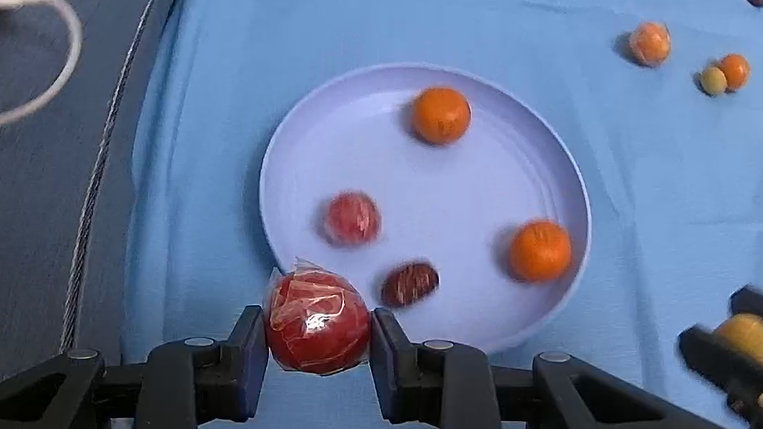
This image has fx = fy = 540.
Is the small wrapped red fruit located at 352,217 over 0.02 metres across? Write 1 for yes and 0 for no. 1
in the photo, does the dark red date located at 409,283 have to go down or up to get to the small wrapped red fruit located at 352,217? up
